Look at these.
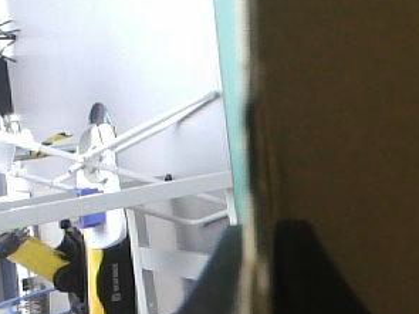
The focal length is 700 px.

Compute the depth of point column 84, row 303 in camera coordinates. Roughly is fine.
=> 3.7 m
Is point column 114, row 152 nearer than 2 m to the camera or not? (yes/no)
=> No
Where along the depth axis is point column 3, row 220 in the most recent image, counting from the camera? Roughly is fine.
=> 1.7 m
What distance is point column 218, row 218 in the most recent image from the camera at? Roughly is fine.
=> 2.6 m
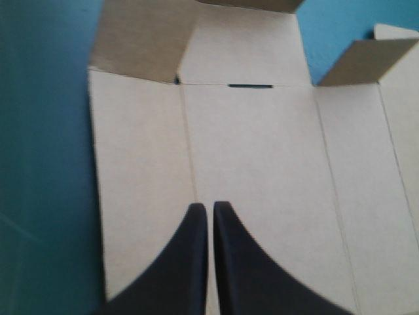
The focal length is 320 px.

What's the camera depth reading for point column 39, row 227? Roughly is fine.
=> 0.3 m
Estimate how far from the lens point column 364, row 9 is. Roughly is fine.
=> 0.5 m
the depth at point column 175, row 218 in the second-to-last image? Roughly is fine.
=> 2.9 m
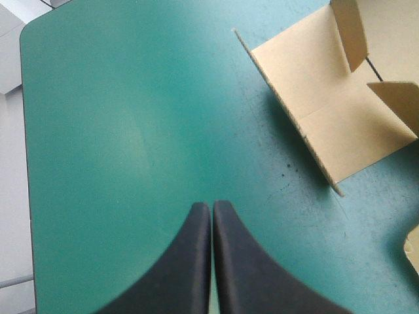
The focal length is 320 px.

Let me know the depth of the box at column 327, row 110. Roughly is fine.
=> 0.4 m
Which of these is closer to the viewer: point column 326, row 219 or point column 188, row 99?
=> Point column 326, row 219
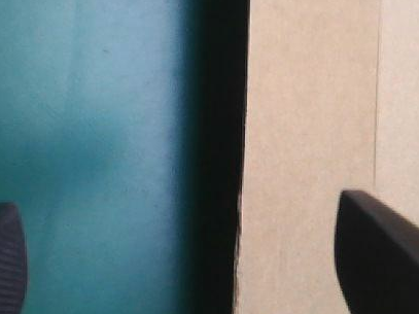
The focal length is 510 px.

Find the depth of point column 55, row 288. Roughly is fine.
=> 0.2 m
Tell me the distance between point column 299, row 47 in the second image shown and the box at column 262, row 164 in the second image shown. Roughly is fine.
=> 0.2 m
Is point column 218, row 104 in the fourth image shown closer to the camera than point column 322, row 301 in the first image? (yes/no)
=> No
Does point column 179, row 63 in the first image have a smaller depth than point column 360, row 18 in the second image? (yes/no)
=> No
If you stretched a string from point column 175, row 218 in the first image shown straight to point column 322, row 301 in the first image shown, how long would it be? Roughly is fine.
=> 2.8 m
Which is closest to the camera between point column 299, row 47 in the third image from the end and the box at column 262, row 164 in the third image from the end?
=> The box at column 262, row 164 in the third image from the end
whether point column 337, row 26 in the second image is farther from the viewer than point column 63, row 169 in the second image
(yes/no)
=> Yes
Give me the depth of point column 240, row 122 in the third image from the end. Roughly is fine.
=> 0.4 m
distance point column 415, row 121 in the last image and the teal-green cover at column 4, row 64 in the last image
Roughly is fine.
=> 0.2 m
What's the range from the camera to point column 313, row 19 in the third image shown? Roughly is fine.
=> 0.4 m
